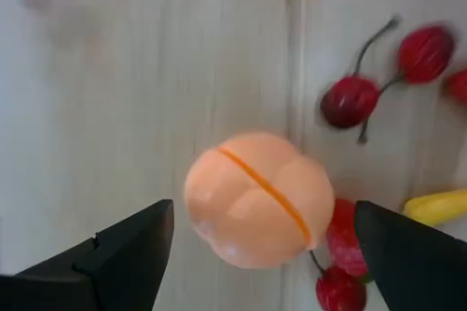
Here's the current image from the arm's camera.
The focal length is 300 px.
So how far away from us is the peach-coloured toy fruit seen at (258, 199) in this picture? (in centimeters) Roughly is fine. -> It's roughly 10 centimeters from the lens.
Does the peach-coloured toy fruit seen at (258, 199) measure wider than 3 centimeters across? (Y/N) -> Y
